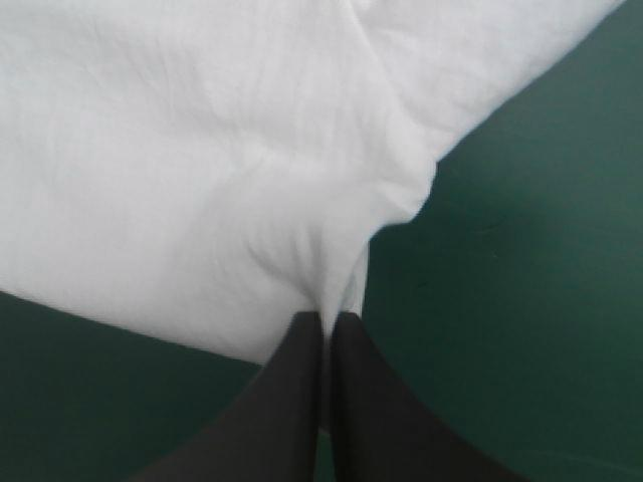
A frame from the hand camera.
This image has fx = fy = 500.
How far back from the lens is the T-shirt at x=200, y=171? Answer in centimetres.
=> About 16.2cm.
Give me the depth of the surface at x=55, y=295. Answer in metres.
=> Roughly 0.172m.
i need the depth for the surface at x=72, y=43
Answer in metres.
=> Maybe 0.162m.
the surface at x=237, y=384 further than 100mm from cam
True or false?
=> true
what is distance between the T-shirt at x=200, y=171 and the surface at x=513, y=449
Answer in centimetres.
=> It comes to 14.6cm.
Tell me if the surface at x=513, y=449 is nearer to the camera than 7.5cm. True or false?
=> false
